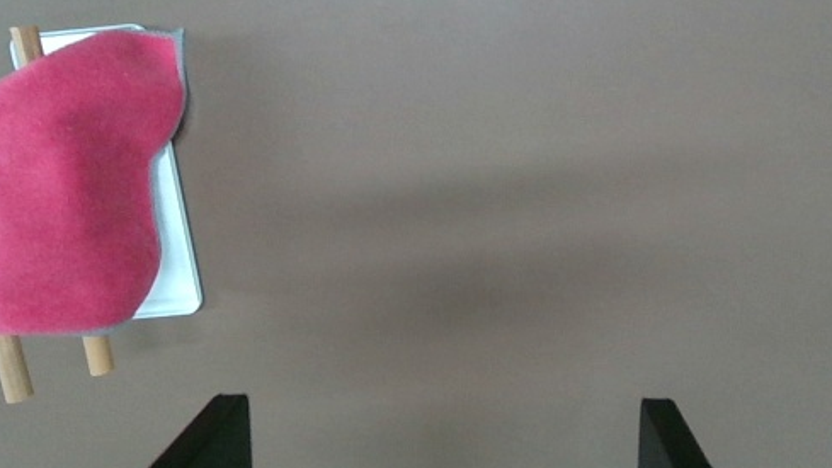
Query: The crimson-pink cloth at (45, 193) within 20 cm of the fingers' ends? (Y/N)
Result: N
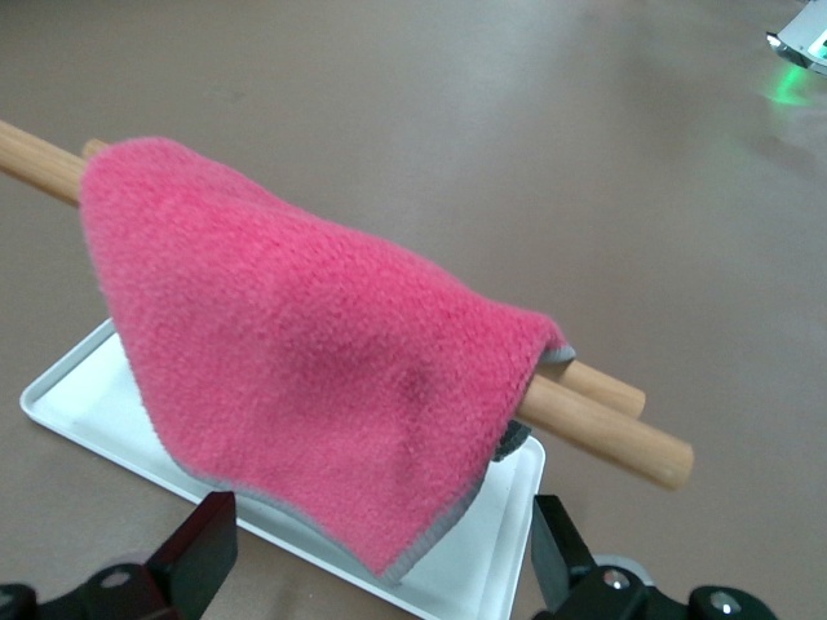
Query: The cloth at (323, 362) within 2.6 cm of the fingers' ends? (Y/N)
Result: N
